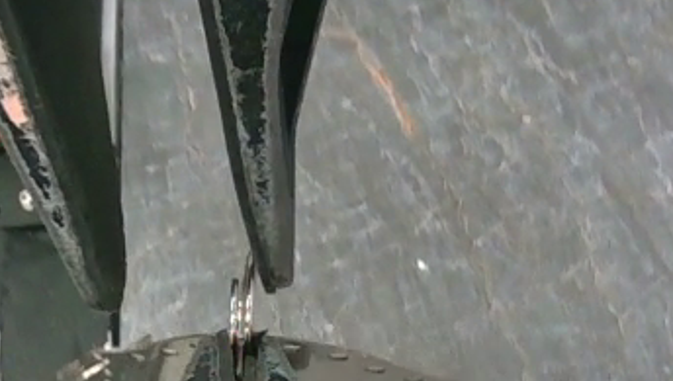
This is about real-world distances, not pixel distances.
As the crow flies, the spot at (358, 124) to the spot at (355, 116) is 0.006 meters.
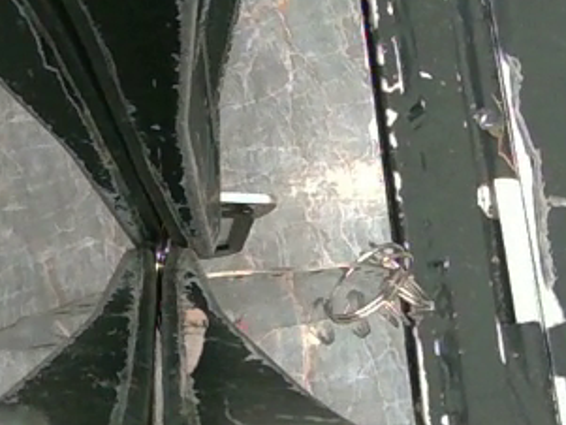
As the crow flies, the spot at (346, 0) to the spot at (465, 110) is 0.084 meters.
